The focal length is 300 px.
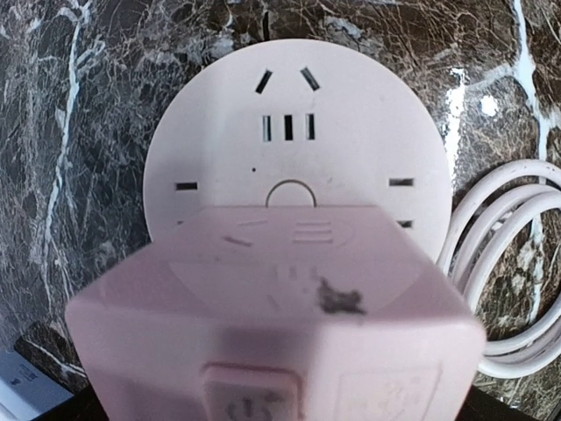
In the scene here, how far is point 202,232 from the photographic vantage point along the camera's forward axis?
0.211ft

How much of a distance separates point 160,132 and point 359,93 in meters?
0.06

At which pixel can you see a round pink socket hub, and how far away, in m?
[342,148], 0.083 m

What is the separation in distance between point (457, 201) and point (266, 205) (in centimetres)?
7.9

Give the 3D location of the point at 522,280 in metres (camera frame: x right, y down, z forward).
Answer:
(0.120, 0.033, 0.107)

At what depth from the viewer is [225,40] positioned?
10.9cm

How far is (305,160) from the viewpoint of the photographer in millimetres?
85

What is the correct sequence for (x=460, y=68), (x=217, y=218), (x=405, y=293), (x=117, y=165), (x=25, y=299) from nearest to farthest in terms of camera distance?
1. (x=405, y=293)
2. (x=217, y=218)
3. (x=460, y=68)
4. (x=117, y=165)
5. (x=25, y=299)

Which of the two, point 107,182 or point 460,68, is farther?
point 107,182

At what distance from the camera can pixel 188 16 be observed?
0.11 m

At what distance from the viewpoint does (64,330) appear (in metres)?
0.16

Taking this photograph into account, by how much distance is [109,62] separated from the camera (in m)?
0.12

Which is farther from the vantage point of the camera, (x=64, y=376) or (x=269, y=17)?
(x=64, y=376)

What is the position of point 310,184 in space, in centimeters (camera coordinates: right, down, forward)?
(1.1, -0.8, 8.6)

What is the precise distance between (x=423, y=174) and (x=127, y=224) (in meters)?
0.13

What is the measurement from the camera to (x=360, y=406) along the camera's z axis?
0.03 meters

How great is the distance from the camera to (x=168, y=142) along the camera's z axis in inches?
3.53

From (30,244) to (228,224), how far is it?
166 mm

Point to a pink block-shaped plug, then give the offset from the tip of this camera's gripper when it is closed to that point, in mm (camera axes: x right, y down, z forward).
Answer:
(289,298), offset (0, -43, -56)
